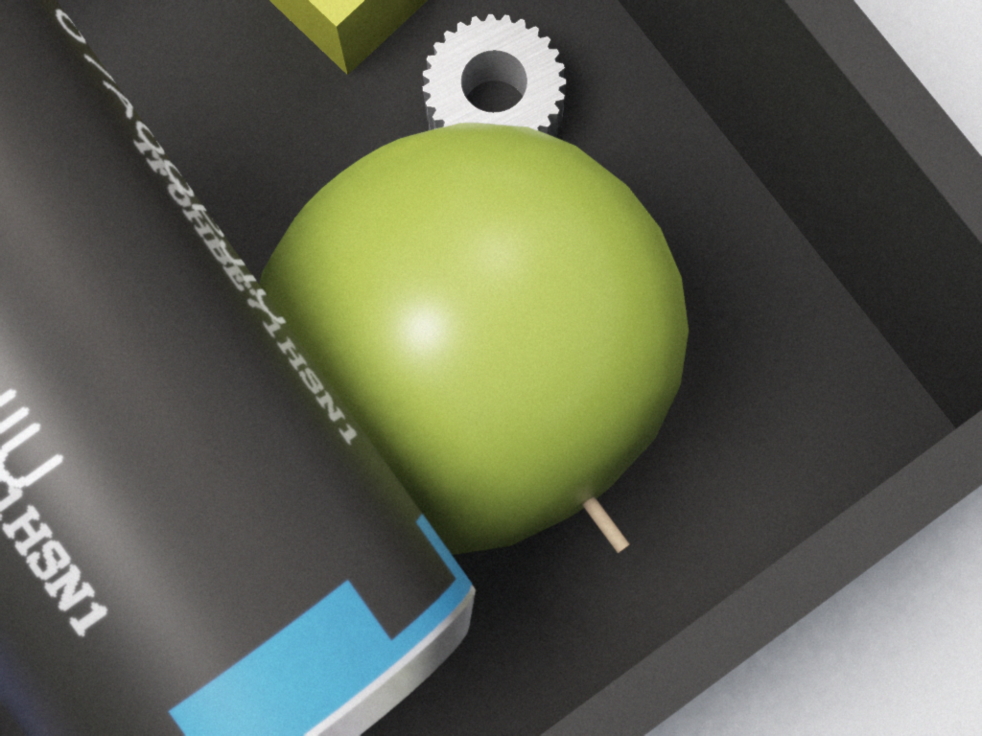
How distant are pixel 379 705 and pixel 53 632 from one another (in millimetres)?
45

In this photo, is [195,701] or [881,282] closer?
[195,701]

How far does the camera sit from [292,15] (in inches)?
14.71

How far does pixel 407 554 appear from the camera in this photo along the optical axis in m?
0.263

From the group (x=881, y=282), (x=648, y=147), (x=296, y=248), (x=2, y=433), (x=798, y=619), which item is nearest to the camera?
(x=2, y=433)

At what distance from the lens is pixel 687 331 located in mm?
318

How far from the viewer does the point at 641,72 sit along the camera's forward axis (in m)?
0.376

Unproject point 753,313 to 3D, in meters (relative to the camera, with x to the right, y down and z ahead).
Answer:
(0.052, -0.011, 0.365)

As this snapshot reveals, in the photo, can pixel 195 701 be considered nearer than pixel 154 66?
Yes

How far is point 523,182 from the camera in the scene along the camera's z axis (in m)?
0.298

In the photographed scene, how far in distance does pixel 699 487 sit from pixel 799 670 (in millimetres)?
39

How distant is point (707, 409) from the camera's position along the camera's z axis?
361 mm

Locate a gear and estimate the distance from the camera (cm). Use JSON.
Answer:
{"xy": [499, 62], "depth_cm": 36.6}

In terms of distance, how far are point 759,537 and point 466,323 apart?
0.096 meters

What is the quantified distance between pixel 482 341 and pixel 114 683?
3.08 inches

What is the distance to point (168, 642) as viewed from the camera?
0.806ft

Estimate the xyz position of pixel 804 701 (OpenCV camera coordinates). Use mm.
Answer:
(59, 63, 352)

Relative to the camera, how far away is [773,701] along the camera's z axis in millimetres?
352
